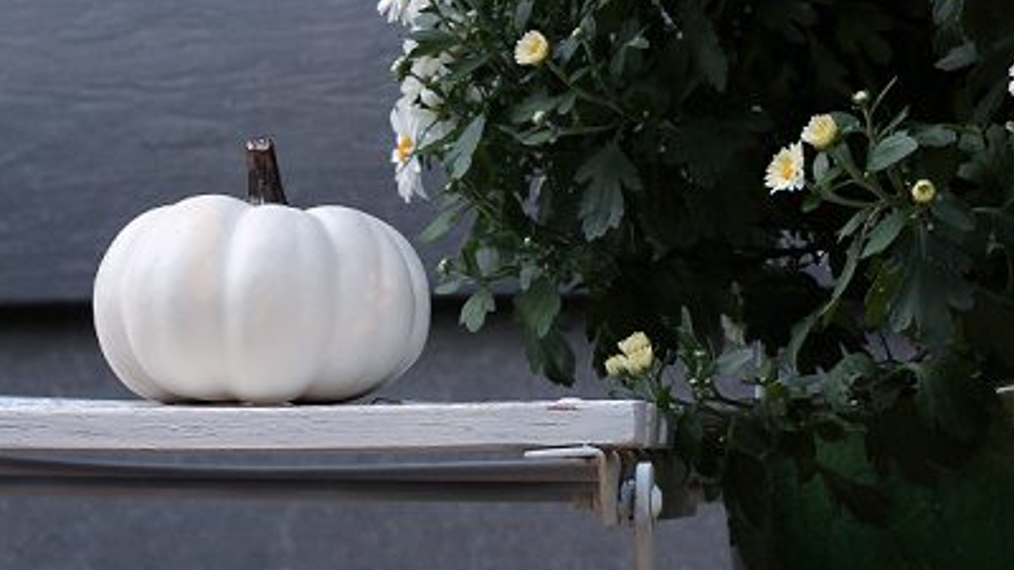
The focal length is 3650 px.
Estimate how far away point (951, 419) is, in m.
1.339
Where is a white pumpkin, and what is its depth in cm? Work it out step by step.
Location: (259, 300)
Edge pixels: (92, 300), (427, 300)
Apparent size = 427 - 92 = 335 px
Real size ≈ 13.0 cm
Distance = focal length × real size / apparent size = 3650 × 13.0 / 335 = 141.6 cm
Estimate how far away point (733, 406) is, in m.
1.380
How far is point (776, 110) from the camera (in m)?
1.436
